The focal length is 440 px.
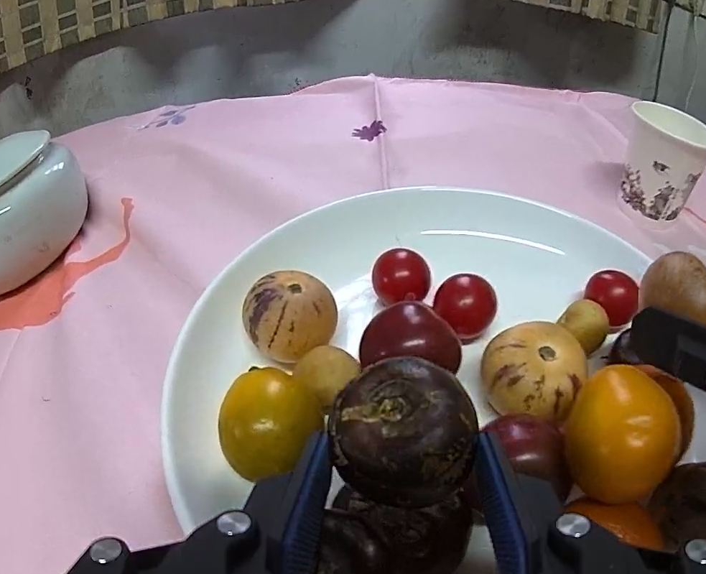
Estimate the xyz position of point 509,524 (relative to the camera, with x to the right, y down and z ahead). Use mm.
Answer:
(31, 47, 75)

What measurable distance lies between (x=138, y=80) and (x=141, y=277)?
774mm

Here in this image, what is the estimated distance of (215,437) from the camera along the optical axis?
0.522 feet

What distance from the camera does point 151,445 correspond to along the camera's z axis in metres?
0.171

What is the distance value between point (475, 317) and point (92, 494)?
0.622ft

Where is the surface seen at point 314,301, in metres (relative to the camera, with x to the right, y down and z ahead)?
(-0.016, 0.006, 0.185)

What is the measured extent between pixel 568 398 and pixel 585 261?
11.2cm

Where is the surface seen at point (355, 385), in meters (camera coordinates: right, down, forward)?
(0.000, 0.027, 0.121)

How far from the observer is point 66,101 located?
0.784 metres

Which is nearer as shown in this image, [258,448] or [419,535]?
[419,535]

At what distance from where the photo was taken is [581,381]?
151mm

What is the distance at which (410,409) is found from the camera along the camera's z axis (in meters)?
0.109

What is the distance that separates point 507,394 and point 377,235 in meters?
0.122

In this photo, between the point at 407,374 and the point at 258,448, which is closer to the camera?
the point at 407,374

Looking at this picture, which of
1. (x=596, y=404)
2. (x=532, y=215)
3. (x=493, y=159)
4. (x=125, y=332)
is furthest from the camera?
(x=493, y=159)

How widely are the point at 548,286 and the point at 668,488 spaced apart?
137 mm

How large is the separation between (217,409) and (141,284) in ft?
0.397

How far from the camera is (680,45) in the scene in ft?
2.462

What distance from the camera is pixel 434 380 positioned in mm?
115

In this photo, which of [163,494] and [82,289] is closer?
[163,494]

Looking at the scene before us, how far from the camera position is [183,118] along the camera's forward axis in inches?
16.64

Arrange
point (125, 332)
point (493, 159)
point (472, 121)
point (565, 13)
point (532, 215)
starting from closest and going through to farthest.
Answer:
1. point (125, 332)
2. point (532, 215)
3. point (493, 159)
4. point (472, 121)
5. point (565, 13)

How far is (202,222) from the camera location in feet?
0.924
